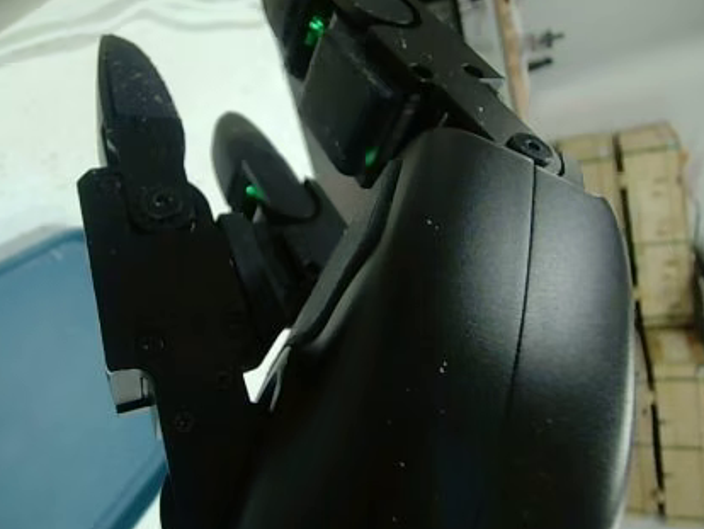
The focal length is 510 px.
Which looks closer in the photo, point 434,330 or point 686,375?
point 434,330

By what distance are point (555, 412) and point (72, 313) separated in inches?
10.03

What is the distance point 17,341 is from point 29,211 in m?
0.066

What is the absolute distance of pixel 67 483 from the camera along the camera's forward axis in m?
0.245

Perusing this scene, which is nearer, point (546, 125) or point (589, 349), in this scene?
point (589, 349)

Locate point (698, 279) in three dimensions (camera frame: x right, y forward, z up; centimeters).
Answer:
(156.9, 263.2, -6.6)

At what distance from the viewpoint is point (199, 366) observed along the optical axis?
74 mm

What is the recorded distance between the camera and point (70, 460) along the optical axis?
0.814 feet

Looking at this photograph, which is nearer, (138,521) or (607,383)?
(607,383)

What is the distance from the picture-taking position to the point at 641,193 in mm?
2518

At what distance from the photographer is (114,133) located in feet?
0.287

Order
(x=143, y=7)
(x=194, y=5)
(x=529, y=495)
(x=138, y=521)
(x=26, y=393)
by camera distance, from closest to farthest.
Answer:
1. (x=529, y=495)
2. (x=26, y=393)
3. (x=138, y=521)
4. (x=143, y=7)
5. (x=194, y=5)

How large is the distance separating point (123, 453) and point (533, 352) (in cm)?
27.8

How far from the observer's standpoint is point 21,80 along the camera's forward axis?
238 mm

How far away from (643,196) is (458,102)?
275.5cm

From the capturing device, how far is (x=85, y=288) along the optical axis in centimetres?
26.4

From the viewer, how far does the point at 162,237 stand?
0.267 ft

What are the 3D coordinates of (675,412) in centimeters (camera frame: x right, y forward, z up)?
(147.9, 265.5, -68.1)

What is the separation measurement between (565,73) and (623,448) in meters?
3.070

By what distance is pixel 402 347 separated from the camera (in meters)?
0.064

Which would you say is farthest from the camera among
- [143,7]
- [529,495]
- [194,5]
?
[194,5]

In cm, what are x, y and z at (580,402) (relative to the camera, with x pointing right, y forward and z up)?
(2.7, 6.8, -1.7)

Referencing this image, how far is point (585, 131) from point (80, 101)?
2881 mm
